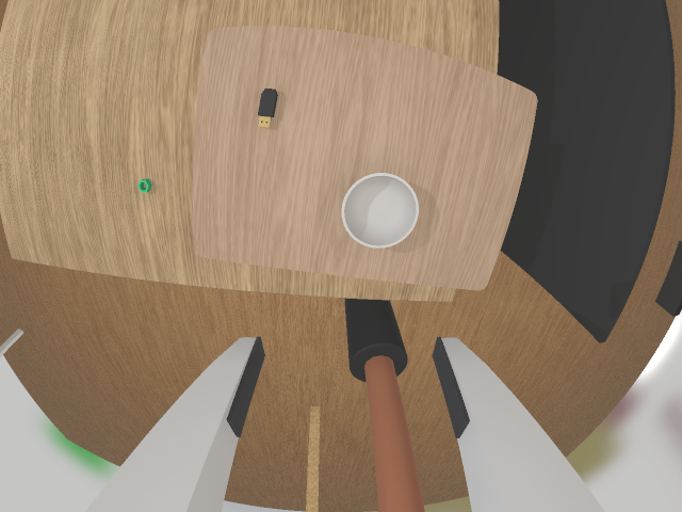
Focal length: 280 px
Prompt: camera to the bowl at (379, 210) longer than camera to the plug at (268, 107)?
Response: Yes

Prompt: Which is nearer in depth, the nut at (147, 186) or the point at (323, 342)?
Response: The nut at (147, 186)

Prompt: What's the distance to the point at (213, 41) from the camera position?
Response: 22.8 cm

